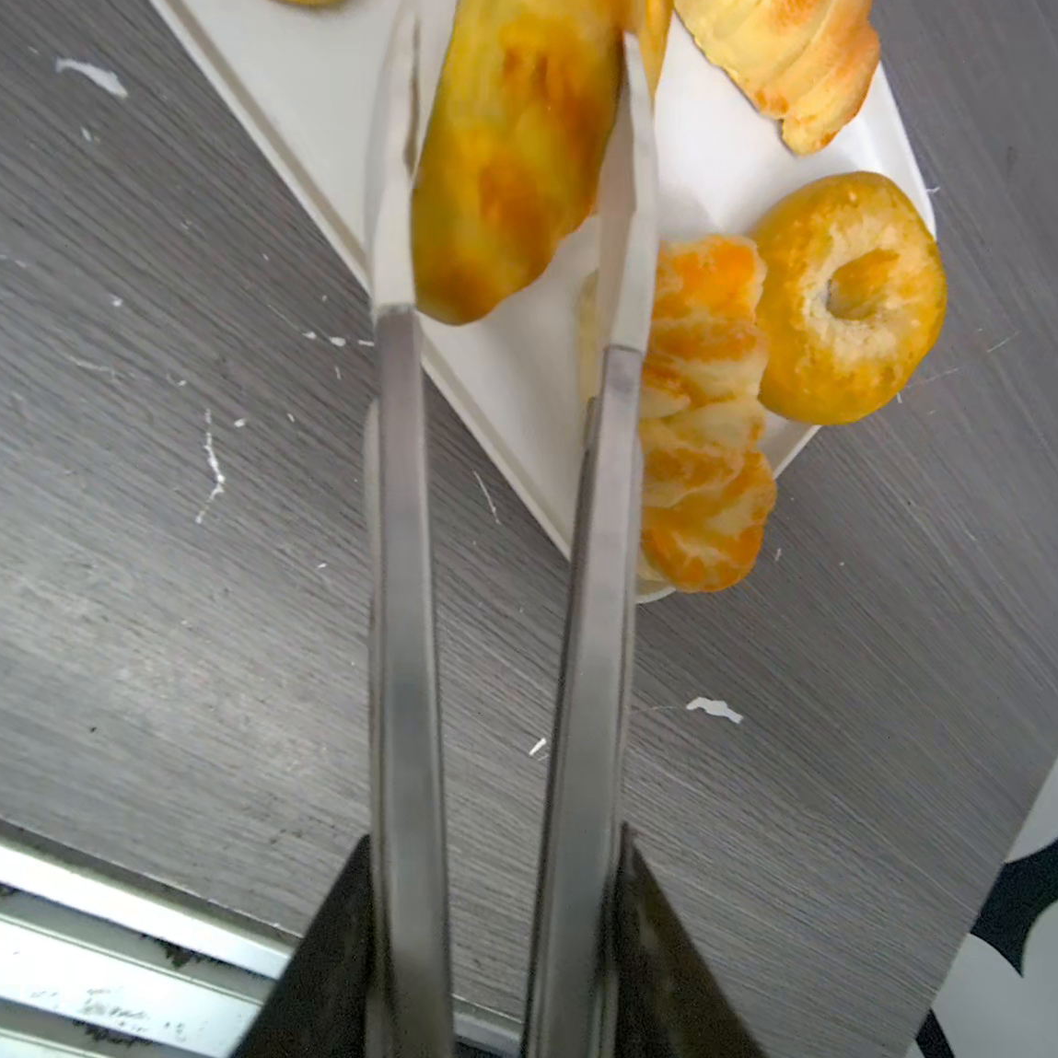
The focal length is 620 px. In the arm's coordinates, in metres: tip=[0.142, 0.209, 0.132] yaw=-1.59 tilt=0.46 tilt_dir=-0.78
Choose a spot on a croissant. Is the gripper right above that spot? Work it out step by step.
Croissant: pixel (772, 12)
Going straight down, the gripper lands at: (369, 617)
Gap right in the image ≈ 0.138 m
Gap up in the image ≈ 0.192 m
Image right, in the arm's axes = (cos(yaw), sin(yaw)) = (cos(-1.59), sin(-1.59)) = (-0.019, -1.000)
Image up, in the arm's axes = (-sin(yaw), cos(yaw)) = (1.000, -0.019)
Move = gap right × image right + gap up × image up = 0.138 × (-0.019, -1.000) + 0.192 × (1.000, -0.019) = (0.189, -0.142) m
New position = tip + move = (0.142, 0.209) + (0.189, -0.142) = (0.331, 0.067) m
Distance to move = √(0.189² + (-0.142)²) = 0.236 m
Lined up (within 0.02 m)? 0.236 ≥ 0.02, so no
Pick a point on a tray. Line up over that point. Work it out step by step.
Tray: pixel (287, 62)
Going straight down, the gripper lands at: (369, 617)
Gap right in the image ≈ -0.019 m
Gap up in the image ≈ 0.160 m
Image right, in the arm's axes = (cos(yaw), sin(yaw)) = (cos(-1.59), sin(-1.59)) = (-0.019, -1.000)
Image up, in the arm's axes = (-sin(yaw), cos(yaw)) = (1.000, -0.019)
Move = gap right × image right + gap up × image up = -0.019 × (-0.019, -1.000) + 0.160 × (1.000, -0.019) = (0.160, 0.016) m
New position = tip + move = (0.142, 0.209) + (0.160, 0.016) = (0.302, 0.225) m
Distance to move = √(0.160² + 0.016²) = 0.161 m
Lined up already (within 0.02 m)? 0.161 ≥ 0.02, so no
